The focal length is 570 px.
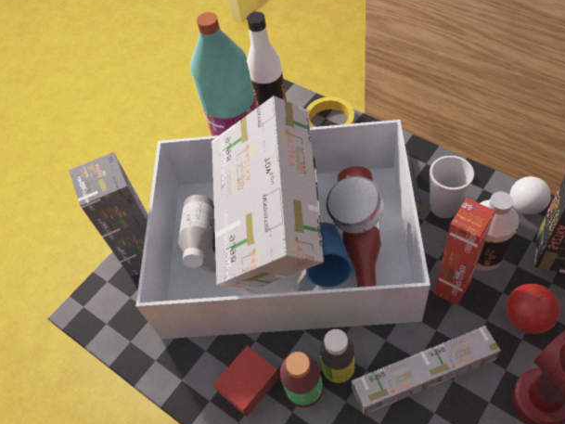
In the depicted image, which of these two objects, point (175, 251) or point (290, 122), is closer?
point (290, 122)

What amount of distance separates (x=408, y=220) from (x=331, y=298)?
0.19m

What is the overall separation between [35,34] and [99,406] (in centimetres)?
169.6

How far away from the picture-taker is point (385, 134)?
3.106 feet

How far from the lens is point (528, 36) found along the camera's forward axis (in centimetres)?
117.2

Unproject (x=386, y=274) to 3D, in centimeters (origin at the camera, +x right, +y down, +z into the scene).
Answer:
(16.5, 9.8, 90.0)

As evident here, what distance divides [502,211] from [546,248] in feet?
0.37

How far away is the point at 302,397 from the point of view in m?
0.76

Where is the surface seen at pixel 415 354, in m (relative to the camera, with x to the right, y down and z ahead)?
(0.185, 0.199, 0.787)

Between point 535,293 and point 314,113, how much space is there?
53.1 centimetres

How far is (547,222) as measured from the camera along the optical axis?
846mm

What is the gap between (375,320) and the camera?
2.772 ft

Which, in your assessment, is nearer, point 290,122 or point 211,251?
point 290,122

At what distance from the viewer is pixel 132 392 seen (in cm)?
154.1

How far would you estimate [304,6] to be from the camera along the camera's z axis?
2395mm

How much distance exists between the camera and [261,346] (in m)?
0.86

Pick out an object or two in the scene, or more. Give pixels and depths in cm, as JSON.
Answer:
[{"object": "ball", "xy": [531, 195], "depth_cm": 89.0}, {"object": "box", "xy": [425, 369], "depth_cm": 77.4}, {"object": "bottle", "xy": [221, 76], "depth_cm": 85.3}, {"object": "cup", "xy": [449, 177], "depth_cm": 93.6}]
